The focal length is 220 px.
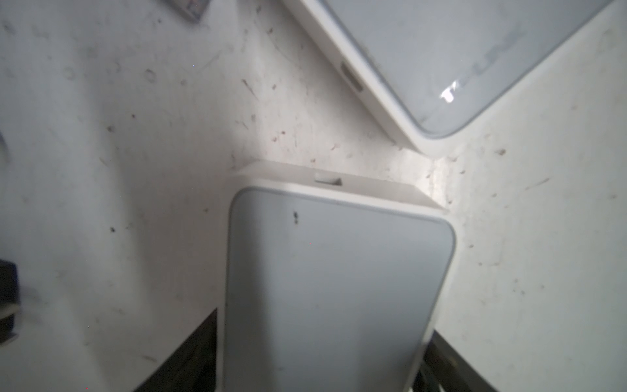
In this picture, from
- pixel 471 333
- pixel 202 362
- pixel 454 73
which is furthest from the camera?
pixel 471 333

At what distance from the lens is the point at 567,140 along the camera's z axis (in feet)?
0.24

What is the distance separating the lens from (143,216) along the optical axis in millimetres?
90

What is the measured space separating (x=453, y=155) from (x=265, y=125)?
66mm

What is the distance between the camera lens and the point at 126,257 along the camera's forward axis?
9.6 cm

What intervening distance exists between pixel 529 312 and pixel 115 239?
0.18 m

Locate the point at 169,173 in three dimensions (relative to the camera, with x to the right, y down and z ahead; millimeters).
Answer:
(-54, -6, 84)

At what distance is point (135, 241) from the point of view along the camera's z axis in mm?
94

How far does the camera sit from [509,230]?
0.268 feet

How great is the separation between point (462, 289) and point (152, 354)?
0.15 m

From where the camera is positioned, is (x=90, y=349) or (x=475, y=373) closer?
(x=475, y=373)

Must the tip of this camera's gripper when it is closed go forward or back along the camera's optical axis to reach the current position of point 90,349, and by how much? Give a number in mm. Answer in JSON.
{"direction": "forward", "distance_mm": 19}

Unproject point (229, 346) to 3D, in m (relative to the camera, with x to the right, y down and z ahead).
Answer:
(-0.027, 0.047, 0.071)

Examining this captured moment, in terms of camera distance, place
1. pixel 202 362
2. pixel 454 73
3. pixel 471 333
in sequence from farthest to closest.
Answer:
pixel 471 333, pixel 202 362, pixel 454 73

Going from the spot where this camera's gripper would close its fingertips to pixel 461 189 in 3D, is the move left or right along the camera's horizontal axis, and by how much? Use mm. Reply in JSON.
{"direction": "right", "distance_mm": 54}

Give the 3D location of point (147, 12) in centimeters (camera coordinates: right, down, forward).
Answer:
(-5.2, -5.3, 7.0)

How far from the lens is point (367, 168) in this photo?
7.9 cm

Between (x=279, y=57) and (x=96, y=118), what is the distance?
7.0 centimetres

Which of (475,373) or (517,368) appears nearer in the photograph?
(475,373)

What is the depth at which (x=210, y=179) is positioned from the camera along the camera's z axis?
3.29 inches

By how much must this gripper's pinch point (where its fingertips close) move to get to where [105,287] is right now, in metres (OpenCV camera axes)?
(-0.095, -0.009, 0.007)

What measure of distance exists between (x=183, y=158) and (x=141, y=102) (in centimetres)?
2.2

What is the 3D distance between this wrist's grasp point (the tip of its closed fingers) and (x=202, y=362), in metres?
0.04

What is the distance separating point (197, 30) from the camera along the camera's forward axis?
0.07 meters

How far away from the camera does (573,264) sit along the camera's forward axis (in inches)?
3.31

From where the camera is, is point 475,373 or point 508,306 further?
point 508,306
